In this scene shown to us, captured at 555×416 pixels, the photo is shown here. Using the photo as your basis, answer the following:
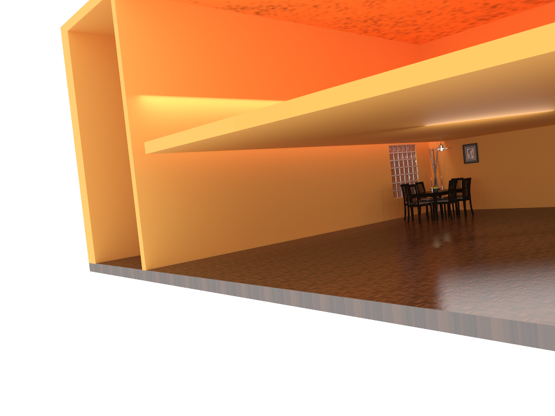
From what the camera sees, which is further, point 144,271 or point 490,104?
point 144,271

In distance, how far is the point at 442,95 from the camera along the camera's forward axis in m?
4.45

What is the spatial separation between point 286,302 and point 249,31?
224 inches

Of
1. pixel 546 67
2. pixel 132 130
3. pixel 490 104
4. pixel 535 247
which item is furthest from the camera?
pixel 132 130

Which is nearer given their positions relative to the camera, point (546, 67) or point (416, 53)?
point (546, 67)

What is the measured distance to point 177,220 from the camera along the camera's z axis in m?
7.96

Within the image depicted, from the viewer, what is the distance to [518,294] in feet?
13.3

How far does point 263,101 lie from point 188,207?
2.54 metres

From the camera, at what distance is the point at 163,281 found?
7.19m

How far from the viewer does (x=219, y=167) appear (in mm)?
8508

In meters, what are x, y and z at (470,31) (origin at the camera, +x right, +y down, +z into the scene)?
(4.46, -4.08, 11.57)

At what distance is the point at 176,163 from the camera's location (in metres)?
7.98

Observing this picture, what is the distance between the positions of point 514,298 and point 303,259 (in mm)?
3415

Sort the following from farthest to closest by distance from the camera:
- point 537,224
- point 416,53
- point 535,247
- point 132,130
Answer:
point 416,53, point 537,224, point 132,130, point 535,247

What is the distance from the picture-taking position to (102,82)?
929cm

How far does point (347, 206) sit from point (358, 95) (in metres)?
6.53

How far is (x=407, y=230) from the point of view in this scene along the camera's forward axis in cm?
912

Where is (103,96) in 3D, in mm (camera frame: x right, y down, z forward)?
(-3229, -2077, 9301)

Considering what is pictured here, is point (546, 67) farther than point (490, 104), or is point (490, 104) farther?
point (490, 104)

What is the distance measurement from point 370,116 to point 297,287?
2.01 m

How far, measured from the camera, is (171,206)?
7894 mm

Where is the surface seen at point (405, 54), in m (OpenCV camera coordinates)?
(3.12, -3.73, 12.19)

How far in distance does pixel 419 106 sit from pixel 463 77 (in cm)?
140
